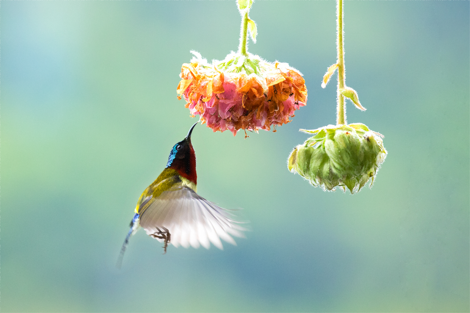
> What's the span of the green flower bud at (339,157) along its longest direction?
about 4.8 cm
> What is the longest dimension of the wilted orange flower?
about 6.3 cm
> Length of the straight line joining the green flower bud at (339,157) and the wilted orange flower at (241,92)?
about 5.6 cm
